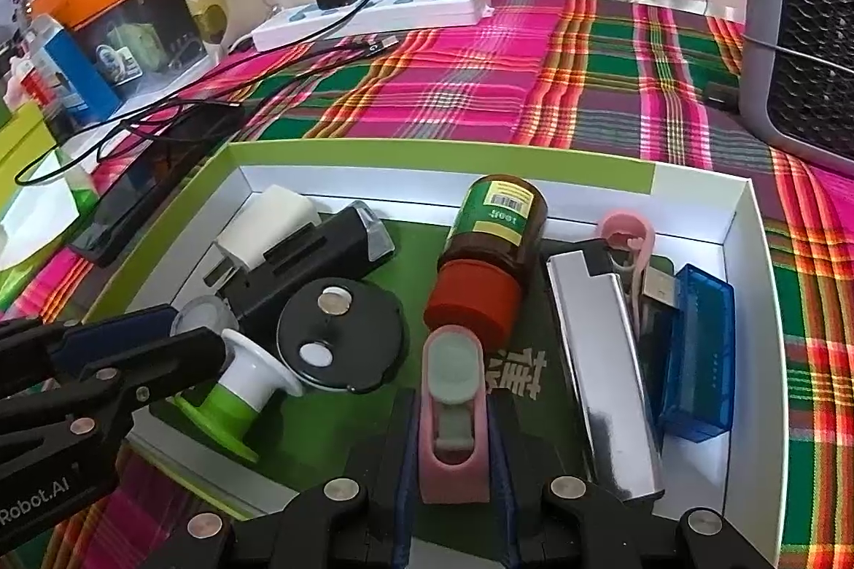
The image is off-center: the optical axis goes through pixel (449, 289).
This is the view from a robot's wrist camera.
- What would the coordinates of the pink clip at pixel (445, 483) be in the camera's reference frame (x right, y down, z forward), in millimeters?
= -1, 47, 103
- If the camera's axes are x right, y down, z forward, what are the coordinates of the silver bar relative to the camera, in millimeters?
= 41, 11, 120
